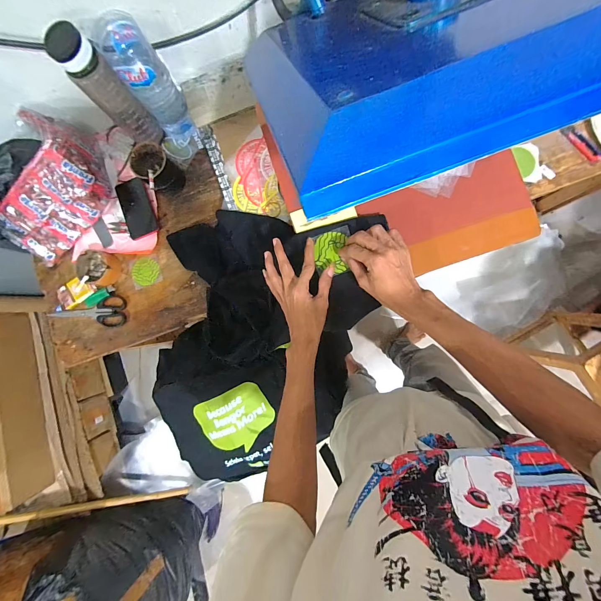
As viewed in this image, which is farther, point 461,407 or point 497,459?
point 461,407

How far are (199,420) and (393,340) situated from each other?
31.67 inches

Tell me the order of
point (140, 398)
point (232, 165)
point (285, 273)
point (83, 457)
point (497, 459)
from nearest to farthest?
1. point (497, 459)
2. point (285, 273)
3. point (232, 165)
4. point (83, 457)
5. point (140, 398)

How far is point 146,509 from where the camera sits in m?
1.05

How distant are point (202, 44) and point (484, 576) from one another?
908 millimetres

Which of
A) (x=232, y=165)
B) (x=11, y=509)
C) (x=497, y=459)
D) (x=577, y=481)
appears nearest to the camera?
(x=577, y=481)

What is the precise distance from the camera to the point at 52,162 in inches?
23.25

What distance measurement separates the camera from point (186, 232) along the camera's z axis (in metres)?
0.64

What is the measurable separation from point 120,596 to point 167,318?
0.79 m

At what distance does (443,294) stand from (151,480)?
1507mm

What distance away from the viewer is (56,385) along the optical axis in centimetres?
99.9

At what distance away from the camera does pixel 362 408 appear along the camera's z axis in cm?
52.4

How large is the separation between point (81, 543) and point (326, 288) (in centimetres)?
104.1

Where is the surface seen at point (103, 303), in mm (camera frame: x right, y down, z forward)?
(-477, 8, 684)

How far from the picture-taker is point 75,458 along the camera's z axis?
987mm

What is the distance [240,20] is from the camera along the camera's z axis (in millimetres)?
580

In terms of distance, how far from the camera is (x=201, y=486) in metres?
1.23

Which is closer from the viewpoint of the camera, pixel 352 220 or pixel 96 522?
pixel 352 220

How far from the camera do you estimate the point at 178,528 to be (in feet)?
3.66

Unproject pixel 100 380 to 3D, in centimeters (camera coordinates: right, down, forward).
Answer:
(-83.0, 33.3, 117.4)

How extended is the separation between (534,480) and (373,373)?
103.6 cm

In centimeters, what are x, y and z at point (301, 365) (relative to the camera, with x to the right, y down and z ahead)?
(0.2, 9.6, 41.9)

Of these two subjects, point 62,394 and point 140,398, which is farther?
point 140,398
